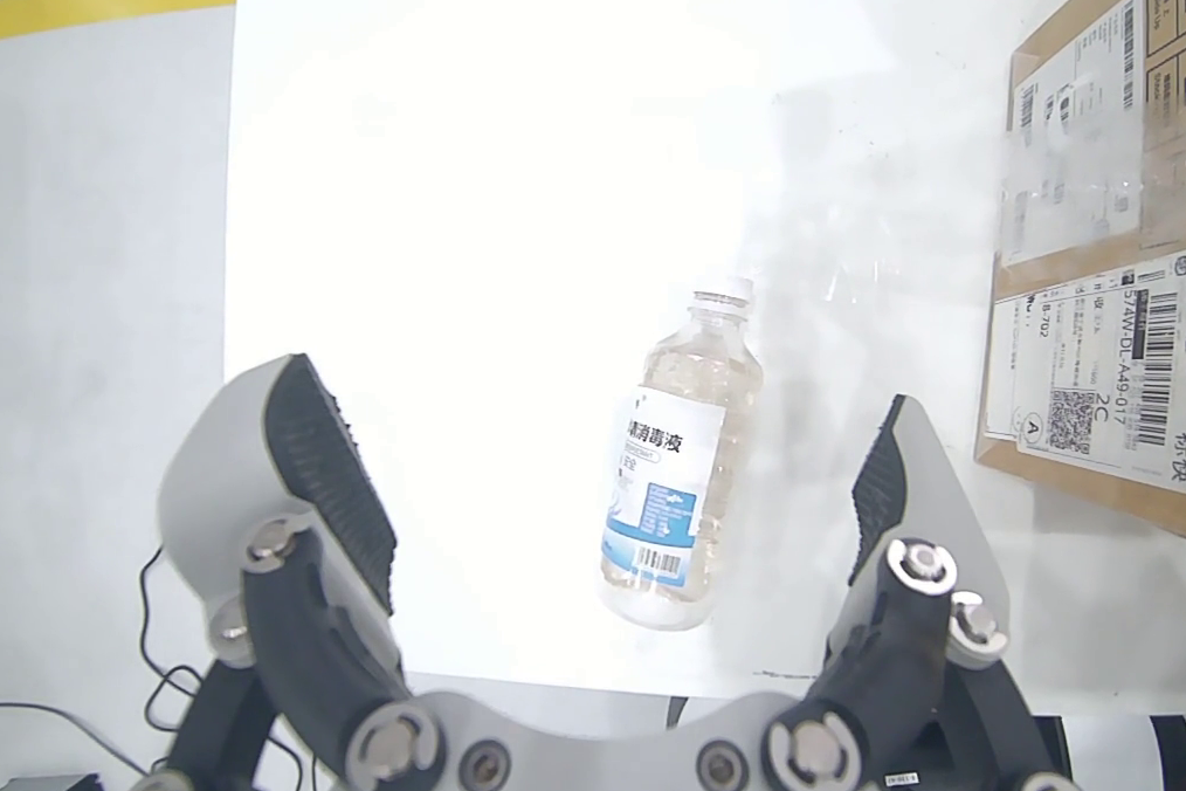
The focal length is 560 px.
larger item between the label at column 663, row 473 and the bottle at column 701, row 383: The bottle.
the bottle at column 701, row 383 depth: 27 cm.
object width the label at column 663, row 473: 4 cm.
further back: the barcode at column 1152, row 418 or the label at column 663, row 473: The label.
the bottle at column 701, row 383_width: 6 cm.
